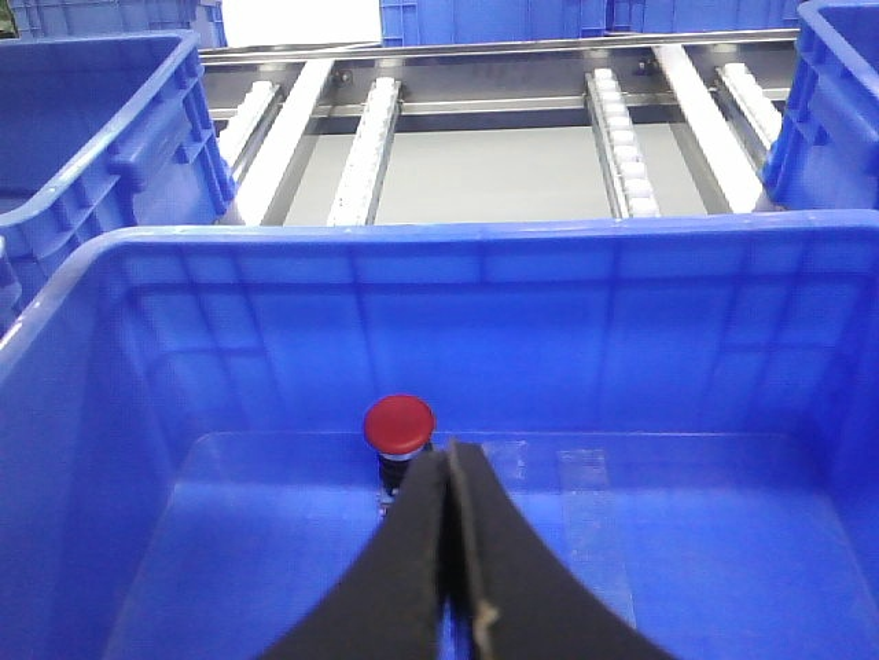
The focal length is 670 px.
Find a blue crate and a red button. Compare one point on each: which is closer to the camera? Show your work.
Blue crate: at (441, 26), depth ≈ 133.9 cm
Red button: at (401, 422), depth ≈ 36.8 cm
Depths: 36.8 < 133.9
Closer to the camera: red button
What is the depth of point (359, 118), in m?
0.99
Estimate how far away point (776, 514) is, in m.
0.40
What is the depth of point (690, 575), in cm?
37.4
